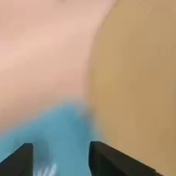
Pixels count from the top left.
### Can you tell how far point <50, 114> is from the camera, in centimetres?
That's 24.3 centimetres.

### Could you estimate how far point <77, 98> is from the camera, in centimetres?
Point <77, 98> sits about 25.1 centimetres away.

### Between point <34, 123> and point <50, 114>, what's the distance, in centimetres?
About 1.8 centimetres, straight-line.

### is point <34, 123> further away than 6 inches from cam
yes

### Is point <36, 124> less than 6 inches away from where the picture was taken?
no

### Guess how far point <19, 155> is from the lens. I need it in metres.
0.085 metres, roughly.

